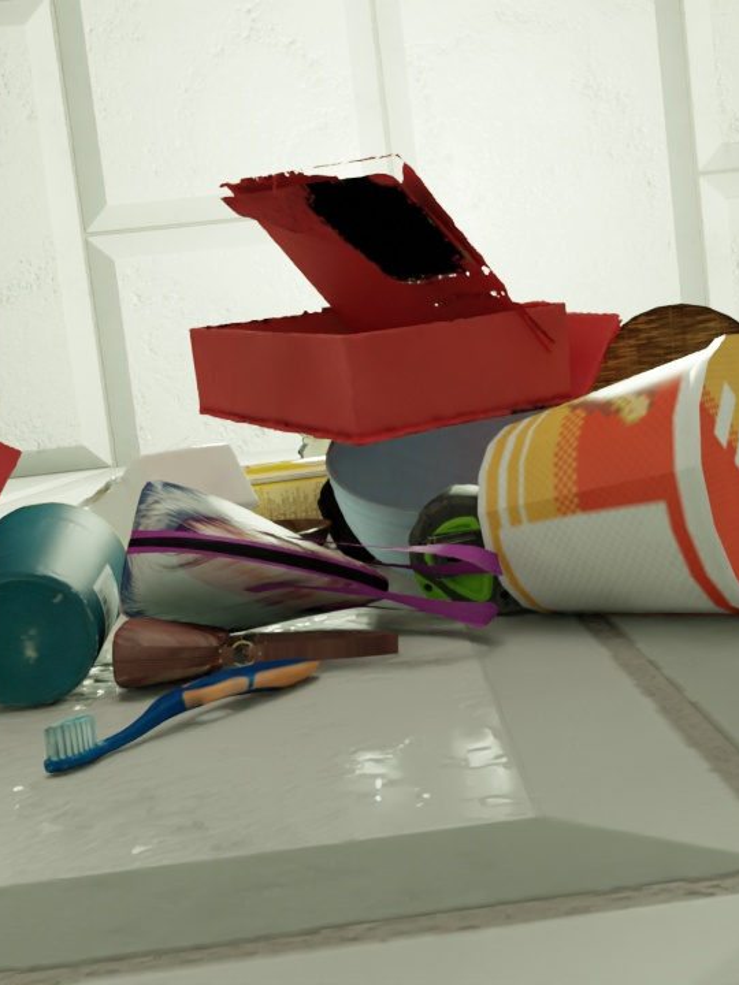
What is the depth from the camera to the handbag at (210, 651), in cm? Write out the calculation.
Edge pixels: (110, 653), (397, 653)
True span across the view ≈ 12.5 cm
Span in the image = 397 - 110 = 287 px
Focal length ≈ 1260 px
Depth = focal length × true span / span in the image = 1260 × 12.5 / 287 = 54.9 cm
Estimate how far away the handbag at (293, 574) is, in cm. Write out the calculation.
Edge pixels: (124, 555), (496, 608)
True span across the view ≈ 17.3 cm
Span in the image = √((496 - 124)² + (608 - 555)²) = 376 px
Depth = focal length × true span / span in the image = 1260 × 17.3 / 376 = 58.0 cm
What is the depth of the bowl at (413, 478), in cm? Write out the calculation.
Edge pixels: (328, 448), (536, 413)
True span across the view ≈ 12.1 cm
Span in the image = √((536 - 328)² + (448 - 413)²) = 211 px
Depth = focal length × true span / span in the image = 1260 × 12.1 / 211 = 72.3 cm
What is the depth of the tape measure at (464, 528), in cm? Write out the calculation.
Edge pixels: (455, 485), (504, 614)
True span across the view ≈ 6.8 cm
Span in the image = √((504 - 455)² + (614 - 485)²) = 138 px
Depth = focal length × true span / span in the image = 1260 × 6.8 / 138 = 62.1 cm
